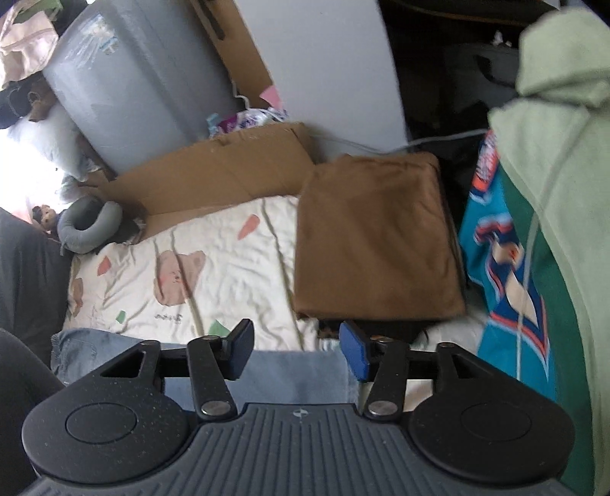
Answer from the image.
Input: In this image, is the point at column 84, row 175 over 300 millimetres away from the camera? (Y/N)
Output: Y
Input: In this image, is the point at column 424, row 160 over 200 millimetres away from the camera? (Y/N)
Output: Y
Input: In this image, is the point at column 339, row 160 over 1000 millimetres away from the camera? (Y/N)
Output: N
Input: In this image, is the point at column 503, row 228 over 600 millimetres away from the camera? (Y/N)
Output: N
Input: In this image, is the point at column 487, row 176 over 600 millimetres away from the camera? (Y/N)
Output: N
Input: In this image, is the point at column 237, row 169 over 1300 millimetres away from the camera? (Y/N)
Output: N
